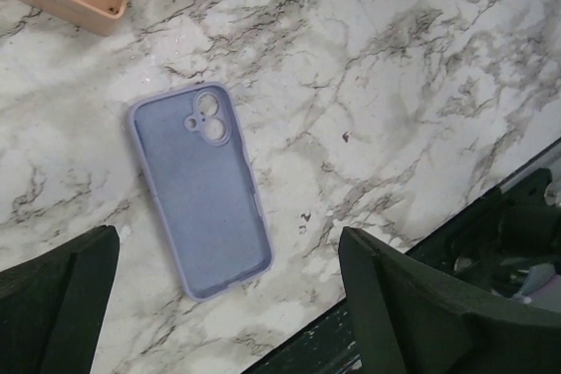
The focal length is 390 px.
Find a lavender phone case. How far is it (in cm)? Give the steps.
Location: (198, 175)
Edges: (173, 91), (237, 283)
Apparent size = √((237 - 173)² + (283 - 91)²) = 202 px
True size ≈ 15.4 cm
Distance = focal length · true size / apparent size = 390 · 15.4 / 202 = 29.7 cm
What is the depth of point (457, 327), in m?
0.068
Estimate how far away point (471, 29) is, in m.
0.405
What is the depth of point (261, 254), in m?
0.316
